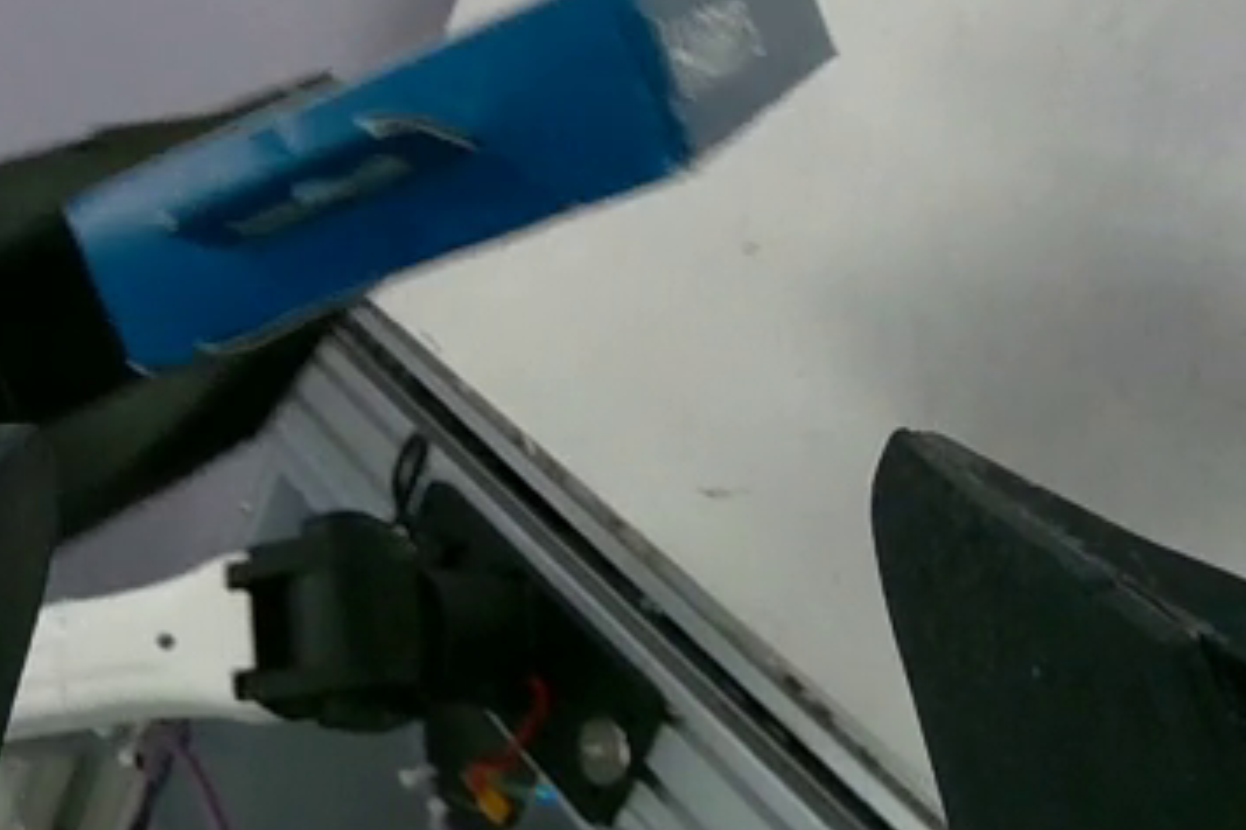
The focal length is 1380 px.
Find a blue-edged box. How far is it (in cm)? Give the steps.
Position in the image: (600, 89)
Endpoints: (420, 55), (494, 237)
Apparent size = √((494 - 420)² + (237 - 55)²) = 196 px
Physical size ≈ 3.1 cm
Distance = focal length · physical size / apparent size = 1380 · 3.1 / 196 = 21.8 cm
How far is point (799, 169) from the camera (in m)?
0.58
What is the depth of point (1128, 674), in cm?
8.9
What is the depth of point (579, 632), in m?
0.63
